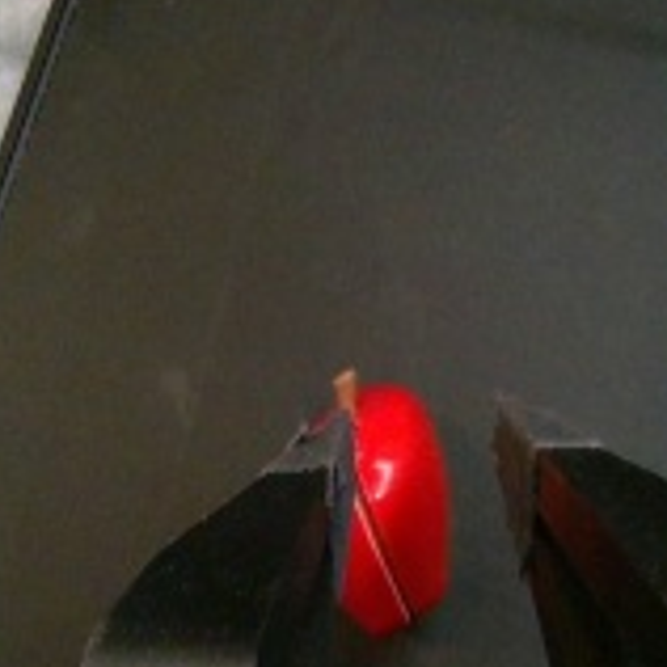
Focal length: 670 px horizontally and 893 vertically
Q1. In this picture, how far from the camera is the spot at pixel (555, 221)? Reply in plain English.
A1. Estimated at 250 millimeters.

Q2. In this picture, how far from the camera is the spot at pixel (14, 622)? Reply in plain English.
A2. Estimated at 252 millimeters.

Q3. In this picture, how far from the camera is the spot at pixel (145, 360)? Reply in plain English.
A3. Estimated at 268 millimeters.

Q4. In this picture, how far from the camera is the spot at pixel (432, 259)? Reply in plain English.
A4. Estimated at 256 millimeters.

